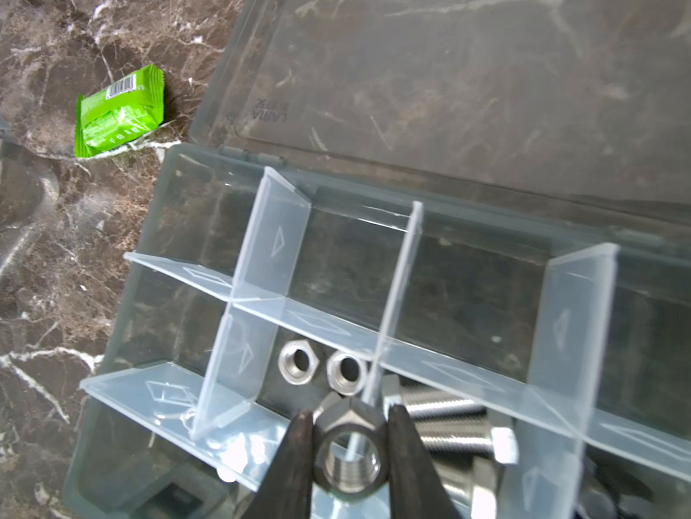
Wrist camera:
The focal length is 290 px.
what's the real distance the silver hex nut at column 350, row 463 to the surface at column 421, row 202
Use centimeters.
9.7 centimeters.
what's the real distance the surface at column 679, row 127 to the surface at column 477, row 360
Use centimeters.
15.3 centimeters.
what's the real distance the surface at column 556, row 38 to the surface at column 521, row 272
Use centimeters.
13.0 centimeters.
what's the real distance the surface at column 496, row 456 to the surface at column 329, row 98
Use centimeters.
21.6 centimeters.
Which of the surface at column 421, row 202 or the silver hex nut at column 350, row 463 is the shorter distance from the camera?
The silver hex nut at column 350, row 463.
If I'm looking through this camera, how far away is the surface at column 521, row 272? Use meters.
0.155 meters.
